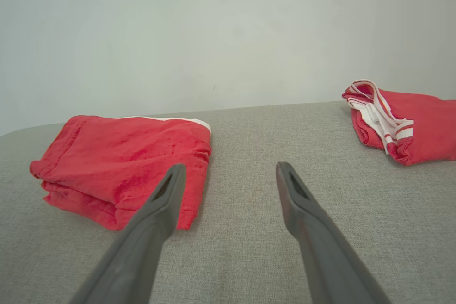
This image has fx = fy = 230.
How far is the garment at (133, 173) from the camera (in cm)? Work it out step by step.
Physical size ≈ 17.2 cm
Edge pixels: (29, 171), (205, 175)
Apparent size = sqrt((205 - 29)^2 + (175 - 171)^2) = 176 px
Depth = focal length * physical size / apparent size = 230 * 17.2 / 176 = 22.5 cm
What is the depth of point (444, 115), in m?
0.284
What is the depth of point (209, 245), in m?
0.202
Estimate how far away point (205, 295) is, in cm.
17.1
